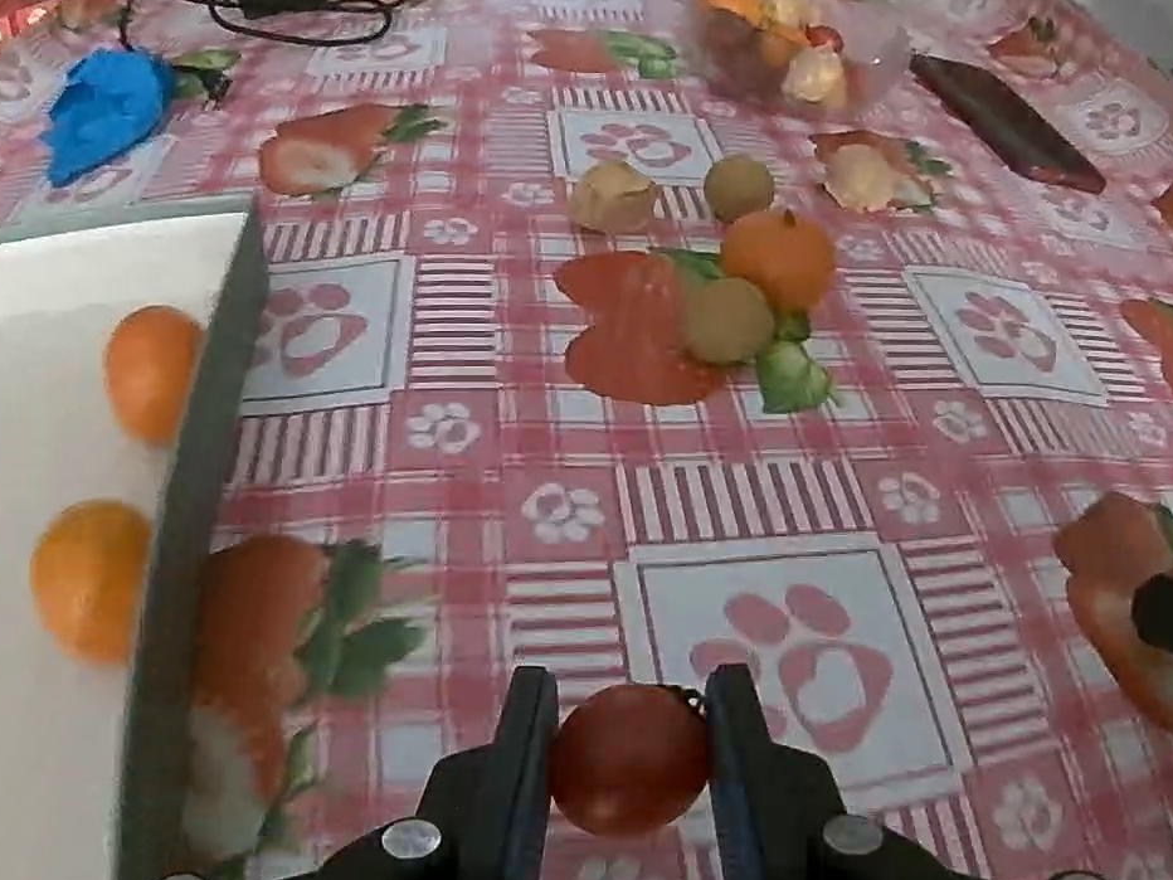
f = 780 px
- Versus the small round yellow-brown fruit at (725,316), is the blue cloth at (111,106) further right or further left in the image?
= left
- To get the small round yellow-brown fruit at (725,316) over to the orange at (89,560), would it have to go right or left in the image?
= left
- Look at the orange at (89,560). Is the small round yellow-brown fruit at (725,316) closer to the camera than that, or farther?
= farther
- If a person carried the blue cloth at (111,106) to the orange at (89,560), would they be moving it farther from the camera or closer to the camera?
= closer
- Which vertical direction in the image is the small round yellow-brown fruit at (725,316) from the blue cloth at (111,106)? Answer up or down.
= down
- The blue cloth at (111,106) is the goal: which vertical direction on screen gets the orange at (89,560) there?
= up
